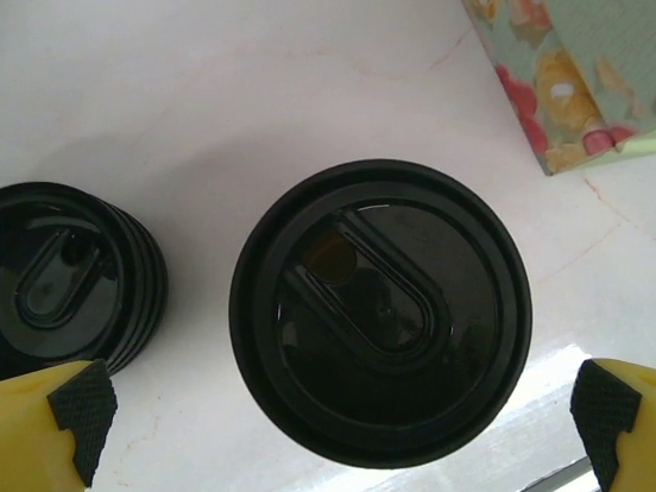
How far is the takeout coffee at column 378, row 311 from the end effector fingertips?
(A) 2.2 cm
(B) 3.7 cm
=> (B)
